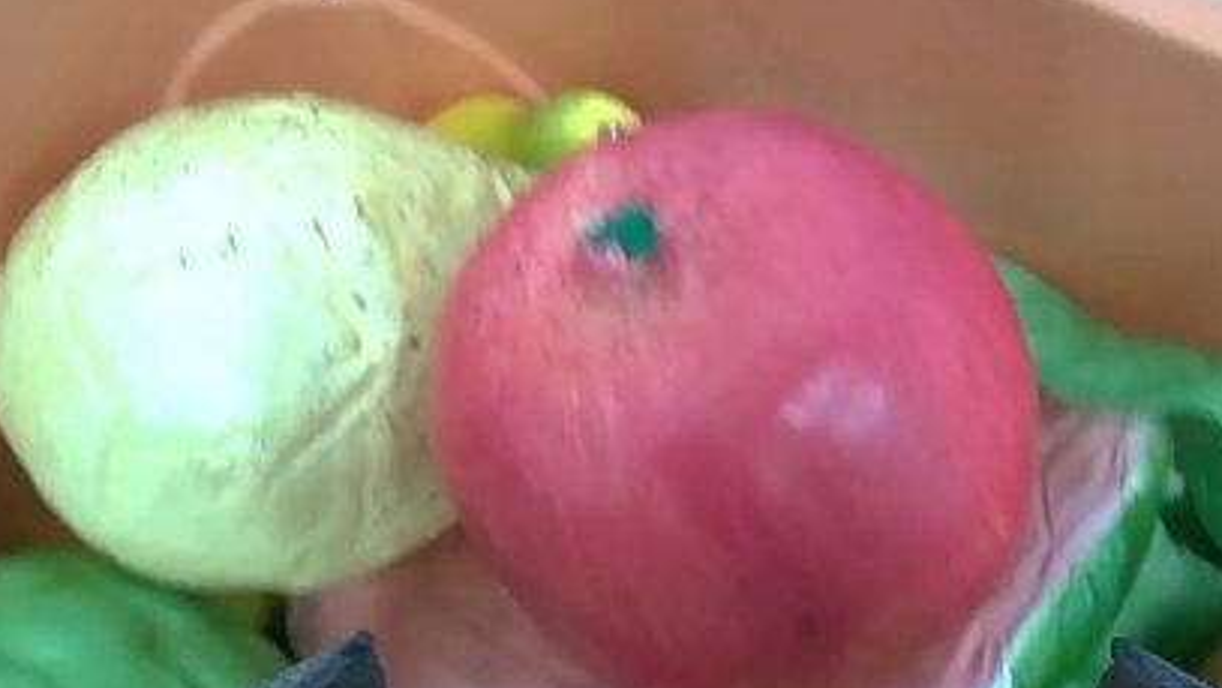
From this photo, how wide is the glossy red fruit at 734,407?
70 millimeters
